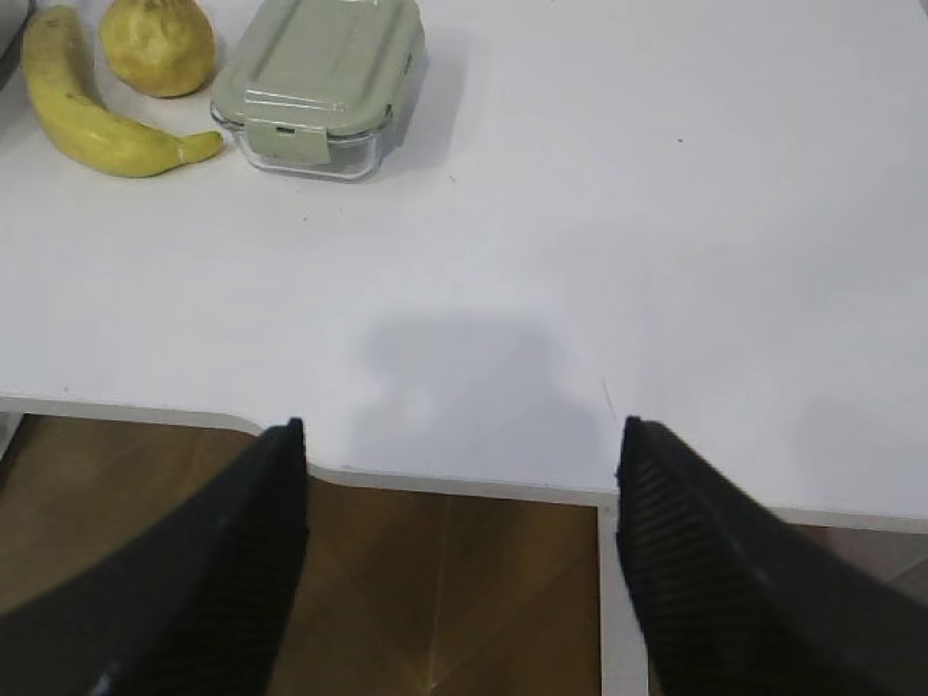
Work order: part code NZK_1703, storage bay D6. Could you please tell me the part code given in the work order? The part code is NZK_1703.
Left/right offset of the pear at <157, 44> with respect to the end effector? left: 179 mm
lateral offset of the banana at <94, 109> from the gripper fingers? left: 208 mm
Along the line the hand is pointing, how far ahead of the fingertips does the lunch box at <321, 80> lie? 324 mm
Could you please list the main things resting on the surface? Banana, round yellow fruit, green-lidded clear container.
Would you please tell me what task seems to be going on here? The gripper is open above a white tabletop and holds nothing, perhaps getting ready to pick something up.
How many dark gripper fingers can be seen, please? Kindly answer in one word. Two
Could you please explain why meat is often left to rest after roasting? Resting lets the juices settle back into the meat, so it stays moist when carved.
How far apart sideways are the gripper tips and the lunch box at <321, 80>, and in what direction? left: 72 mm
